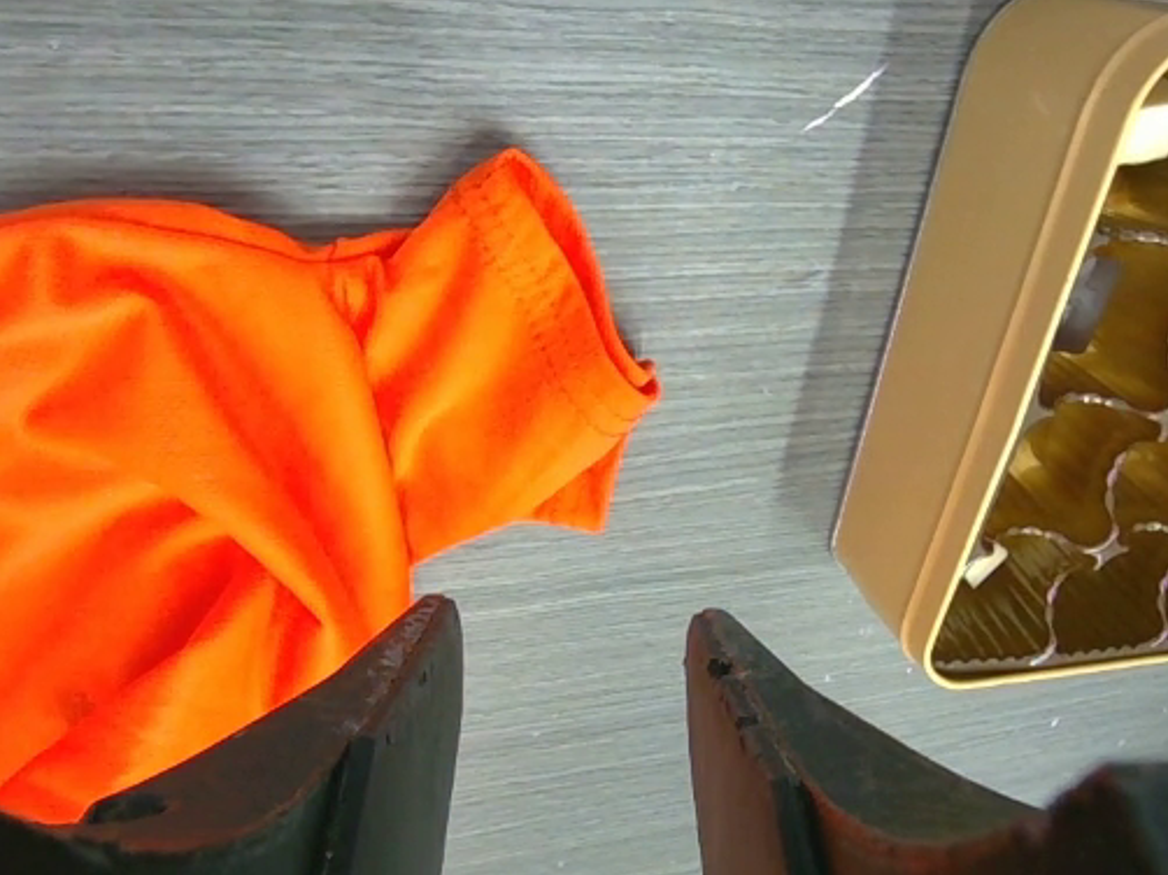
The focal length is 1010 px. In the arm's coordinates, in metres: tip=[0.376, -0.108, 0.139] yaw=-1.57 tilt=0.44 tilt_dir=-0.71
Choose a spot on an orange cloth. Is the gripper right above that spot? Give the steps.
Orange cloth: pixel (61, 482)
Where the gripper would land: (446, 352)
Error right in the image ≈ -0.088 m
Error up in the image ≈ -0.022 m
Image right, in the arm's axes = (cos(yaw), sin(yaw)) = (cos(-1.57), sin(-1.57)) = (0.001, -1.000)
Image up, in the arm's axes = (-sin(yaw), cos(yaw)) = (1.000, 0.001)
Move = error right * image right + error up * image up = -0.088 * (0.001, -1.000) + (-0.022) * (1.000, 0.001) = (-0.022, 0.088) m
Target = tip + move = (0.376, -0.108) + (-0.022, 0.088) = (0.354, -0.020) m
Distance to move = sqrt((-0.022)^2 + 0.088^2) = 0.091 m
Lined up (within 0.02 m)? 0.091 >= 0.02, so no
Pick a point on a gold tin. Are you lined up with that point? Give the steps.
Gold tin: pixel (1104, 443)
Where the gripper would land: (446, 352)
Error right in the image ≈ 0.173 m
Error up in the image ≈ -0.037 m
Image right, in the arm's axes = (cos(yaw), sin(yaw)) = (cos(-1.57), sin(-1.57)) = (0.001, -1.000)
Image up, in the arm's axes = (-sin(yaw), cos(yaw)) = (1.000, 0.001)
Move = error right * image right + error up * image up = 0.173 * (0.001, -1.000) + (-0.037) * (1.000, 0.001) = (-0.037, -0.173) m
Target = tip + move = (0.376, -0.108) + (-0.037, -0.173) = (0.339, -0.281) m
Distance to move = sqrt((-0.037)^2 + (-0.173)^2) = 0.177 m
Lined up (within 0.02 m)? 0.177 >= 0.02, so no
